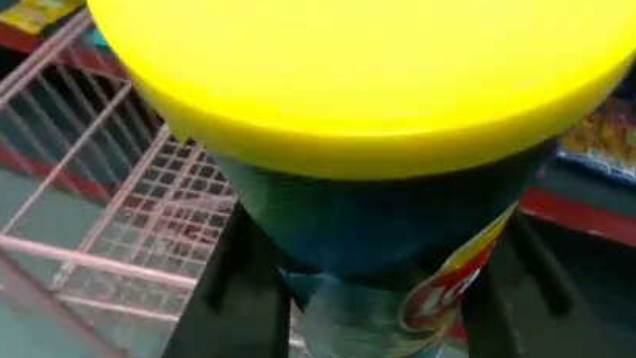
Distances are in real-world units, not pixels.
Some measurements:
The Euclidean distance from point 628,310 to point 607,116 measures 20.7 inches.
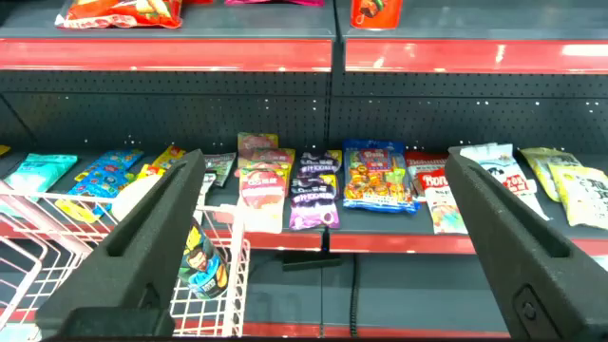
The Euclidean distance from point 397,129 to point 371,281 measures 20.0 inches.
